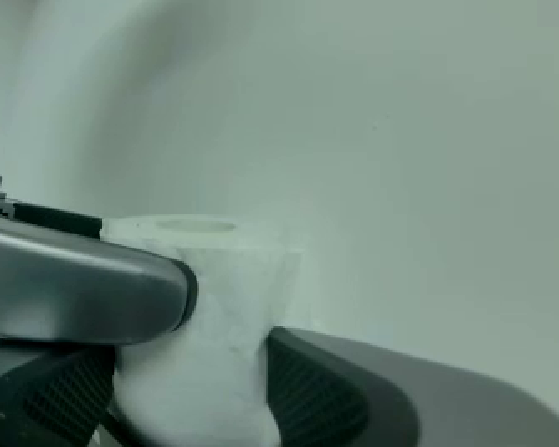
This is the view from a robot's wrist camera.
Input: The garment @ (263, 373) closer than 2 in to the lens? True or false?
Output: not in view
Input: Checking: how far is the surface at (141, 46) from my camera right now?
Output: 8.6 in
